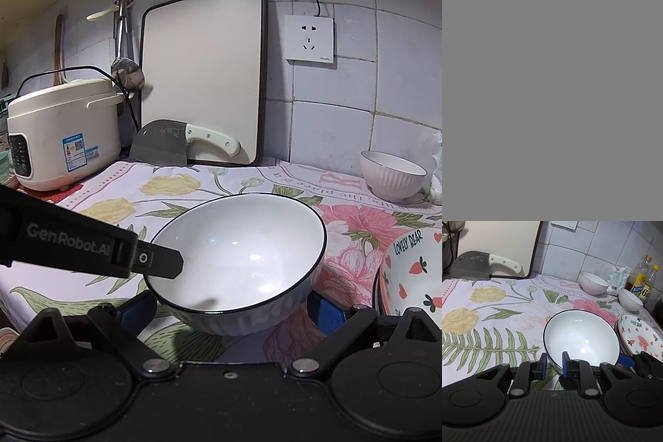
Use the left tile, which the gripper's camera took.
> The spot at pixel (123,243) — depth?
It's about 9.5 centimeters away.
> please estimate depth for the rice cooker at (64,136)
The rice cooker at (64,136) sits about 38.3 centimeters away.
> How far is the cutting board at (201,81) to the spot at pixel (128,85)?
Roughly 17.0 centimeters in a straight line.
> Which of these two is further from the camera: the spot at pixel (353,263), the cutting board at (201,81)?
It would be the cutting board at (201,81).
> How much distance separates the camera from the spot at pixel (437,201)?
Roughly 32.2 centimeters.
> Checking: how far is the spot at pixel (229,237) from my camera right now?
Depth: 18.8 centimeters.
